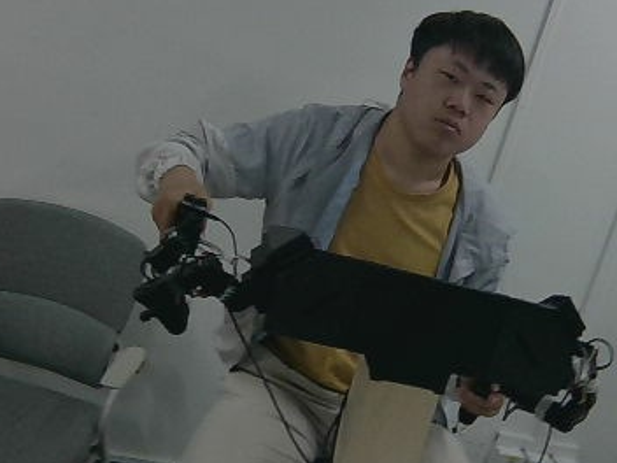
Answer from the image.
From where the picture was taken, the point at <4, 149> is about 2.14m away.
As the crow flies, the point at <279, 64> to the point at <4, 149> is 0.75m.
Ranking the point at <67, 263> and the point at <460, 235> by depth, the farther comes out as the point at <67, 263>.
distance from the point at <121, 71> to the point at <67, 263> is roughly 0.52m
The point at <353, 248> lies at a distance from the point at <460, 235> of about 0.21m.
